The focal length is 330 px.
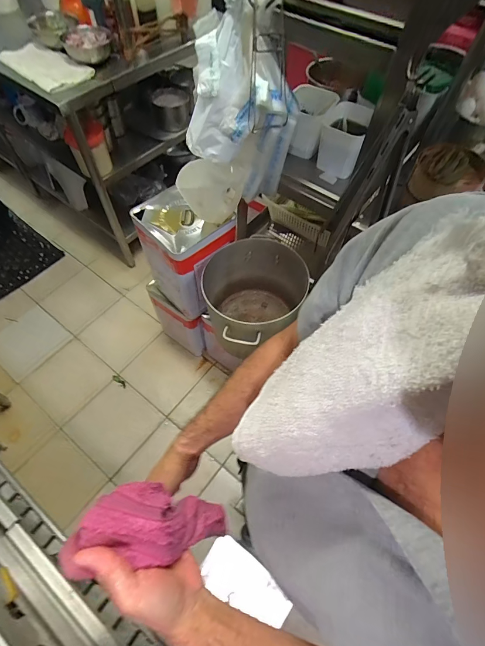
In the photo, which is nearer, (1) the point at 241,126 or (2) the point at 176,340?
(1) the point at 241,126

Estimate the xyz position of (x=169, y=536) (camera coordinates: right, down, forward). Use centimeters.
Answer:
(-6.8, 19.8, 30.3)

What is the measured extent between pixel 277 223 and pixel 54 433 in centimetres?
120.7

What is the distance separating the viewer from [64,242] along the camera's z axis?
5.837ft

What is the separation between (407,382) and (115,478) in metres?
1.336

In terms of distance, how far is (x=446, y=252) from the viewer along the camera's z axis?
0.169m

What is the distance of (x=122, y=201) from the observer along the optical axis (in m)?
1.671

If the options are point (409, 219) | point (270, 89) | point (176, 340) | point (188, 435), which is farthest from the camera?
point (176, 340)

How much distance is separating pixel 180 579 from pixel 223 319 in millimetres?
662

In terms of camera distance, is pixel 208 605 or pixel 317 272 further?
pixel 317 272

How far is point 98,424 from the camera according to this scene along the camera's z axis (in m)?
1.351

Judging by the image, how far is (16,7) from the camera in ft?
4.139

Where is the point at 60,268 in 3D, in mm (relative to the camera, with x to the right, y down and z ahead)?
(-941, -283, 1695)

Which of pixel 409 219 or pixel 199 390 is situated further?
pixel 199 390

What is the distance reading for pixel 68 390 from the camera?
55.73 inches

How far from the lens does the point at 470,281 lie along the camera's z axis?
0.500 feet

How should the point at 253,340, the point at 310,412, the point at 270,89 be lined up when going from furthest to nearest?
the point at 253,340
the point at 270,89
the point at 310,412

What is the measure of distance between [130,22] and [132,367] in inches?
51.47

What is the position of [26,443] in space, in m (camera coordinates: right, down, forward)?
(-0.860, 0.482, 1.306)

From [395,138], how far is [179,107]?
1.198 m

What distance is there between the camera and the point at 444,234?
16.9cm

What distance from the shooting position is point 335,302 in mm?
273

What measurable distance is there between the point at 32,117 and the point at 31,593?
1673 mm
